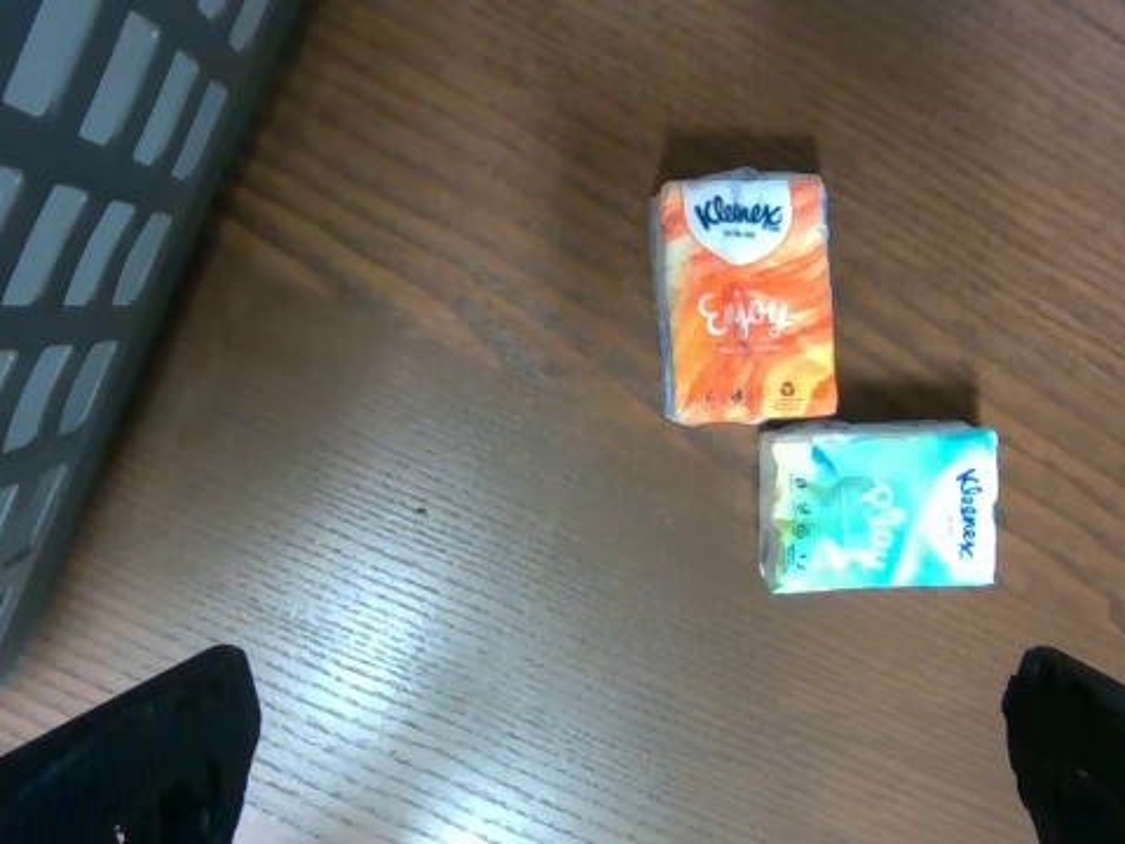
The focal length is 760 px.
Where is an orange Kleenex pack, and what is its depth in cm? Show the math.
Position in the image: (737, 221)
Endpoints: (736, 172), (750, 423)
Span in the image = √((750 − 736)² + (423 − 172)²) = 251 px
Physical span ≈ 7.6 cm
Depth = focal length × physical span / span in the image = 760 × 7.6 / 251 = 23.0 cm
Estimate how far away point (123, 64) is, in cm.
15.2
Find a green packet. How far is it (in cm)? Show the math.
Position in the image: (877, 491)
Endpoints: (762, 507), (994, 507)
Span in the image = 994 − 762 = 232 px
Physical span ≈ 7.4 cm
Depth = focal length × physical span / span in the image = 760 × 7.4 / 232 = 24.2 cm
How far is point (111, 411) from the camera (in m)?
0.236
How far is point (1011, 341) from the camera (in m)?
0.269
